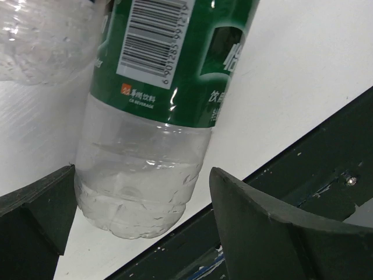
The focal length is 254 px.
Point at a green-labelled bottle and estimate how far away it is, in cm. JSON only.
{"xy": [152, 146], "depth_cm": 10.4}
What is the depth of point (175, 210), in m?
0.12
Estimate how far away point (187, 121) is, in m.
0.10
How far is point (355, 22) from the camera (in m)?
0.17
